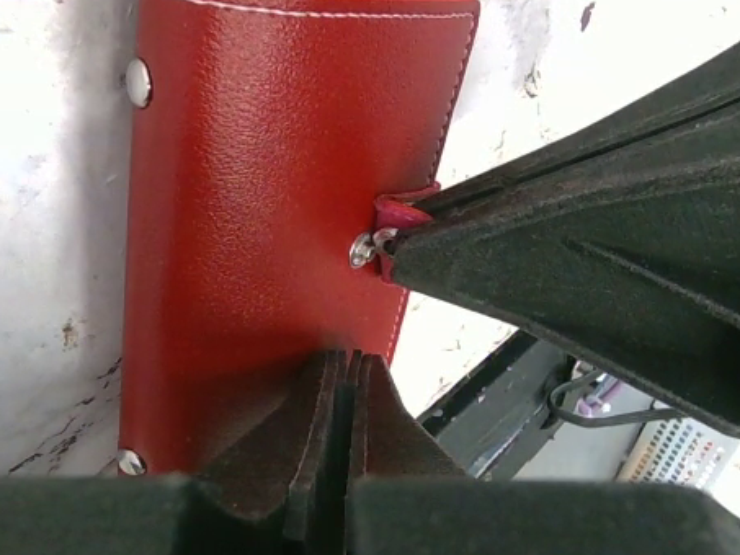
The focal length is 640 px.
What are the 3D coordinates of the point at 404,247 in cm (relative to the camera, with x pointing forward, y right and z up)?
(12.9, 0.7, 0.6)

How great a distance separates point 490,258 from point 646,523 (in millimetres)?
95

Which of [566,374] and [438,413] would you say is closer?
[438,413]

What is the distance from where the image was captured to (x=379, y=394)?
11.1 cm

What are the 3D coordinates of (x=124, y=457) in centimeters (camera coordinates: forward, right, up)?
(12.6, -4.8, -3.6)

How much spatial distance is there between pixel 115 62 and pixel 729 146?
94mm

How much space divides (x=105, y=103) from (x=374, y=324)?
0.266 ft

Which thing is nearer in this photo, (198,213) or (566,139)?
(198,213)

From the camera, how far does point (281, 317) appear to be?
125 mm

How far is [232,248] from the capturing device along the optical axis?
10.6cm

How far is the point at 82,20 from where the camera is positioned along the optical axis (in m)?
0.09

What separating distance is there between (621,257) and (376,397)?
51 mm

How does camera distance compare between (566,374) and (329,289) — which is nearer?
(329,289)

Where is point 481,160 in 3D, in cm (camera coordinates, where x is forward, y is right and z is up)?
(19.8, 3.4, 3.6)

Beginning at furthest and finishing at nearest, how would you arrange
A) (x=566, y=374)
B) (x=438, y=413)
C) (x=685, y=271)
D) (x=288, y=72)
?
(x=566, y=374) > (x=438, y=413) > (x=685, y=271) > (x=288, y=72)

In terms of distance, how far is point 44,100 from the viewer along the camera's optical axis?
0.09m

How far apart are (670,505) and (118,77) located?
0.10 m

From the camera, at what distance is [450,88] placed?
0.13m

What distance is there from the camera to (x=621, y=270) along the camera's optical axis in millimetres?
120

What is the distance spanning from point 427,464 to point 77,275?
0.07 m

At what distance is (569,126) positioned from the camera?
239 millimetres

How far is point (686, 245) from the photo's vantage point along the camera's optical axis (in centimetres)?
11.4

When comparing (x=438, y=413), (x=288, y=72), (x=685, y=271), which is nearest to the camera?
(x=288, y=72)
